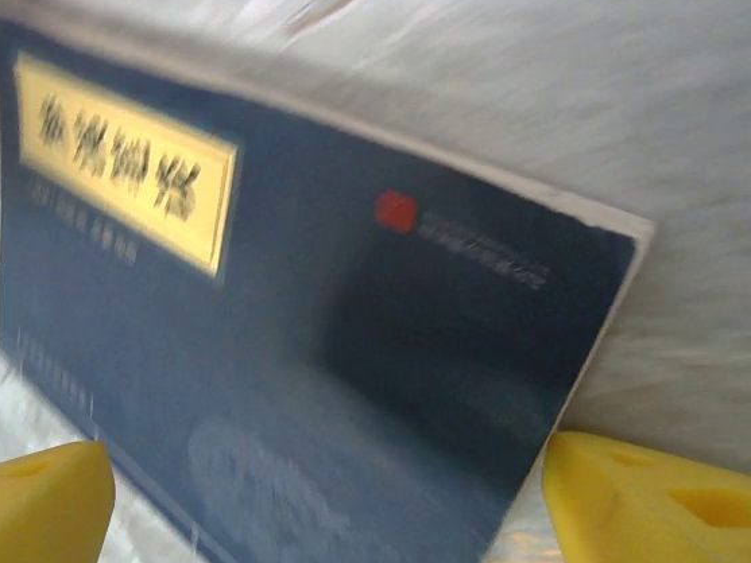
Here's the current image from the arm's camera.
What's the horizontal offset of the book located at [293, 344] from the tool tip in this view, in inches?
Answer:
Left: 0.3 inches.
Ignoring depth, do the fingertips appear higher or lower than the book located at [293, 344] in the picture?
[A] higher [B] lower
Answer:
B
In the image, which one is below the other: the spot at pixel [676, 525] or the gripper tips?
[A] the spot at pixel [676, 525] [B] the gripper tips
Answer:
A
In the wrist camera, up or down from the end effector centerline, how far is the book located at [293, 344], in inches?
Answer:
Up: 0.2 inches.
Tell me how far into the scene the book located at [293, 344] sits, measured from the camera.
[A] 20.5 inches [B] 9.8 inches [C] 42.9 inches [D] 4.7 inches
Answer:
D
